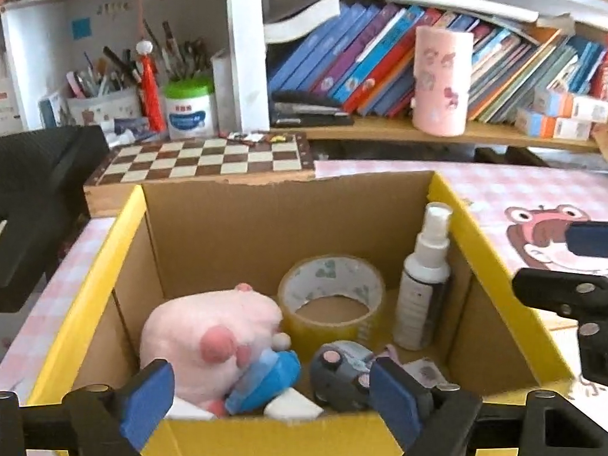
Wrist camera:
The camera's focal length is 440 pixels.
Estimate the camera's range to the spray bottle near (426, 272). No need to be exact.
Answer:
I'd estimate 11 inches.
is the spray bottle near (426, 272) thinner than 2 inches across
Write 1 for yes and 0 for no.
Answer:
1
